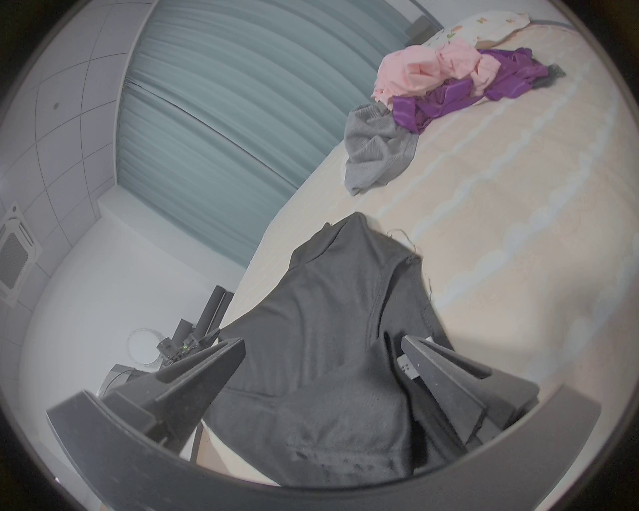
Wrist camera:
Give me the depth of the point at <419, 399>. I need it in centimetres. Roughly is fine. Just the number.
8
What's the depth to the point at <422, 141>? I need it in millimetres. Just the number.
241
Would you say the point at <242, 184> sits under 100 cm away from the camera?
nope
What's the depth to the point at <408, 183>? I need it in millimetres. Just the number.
218
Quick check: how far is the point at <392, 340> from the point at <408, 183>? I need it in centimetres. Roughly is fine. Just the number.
21
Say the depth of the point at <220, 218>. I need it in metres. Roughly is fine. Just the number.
2.02
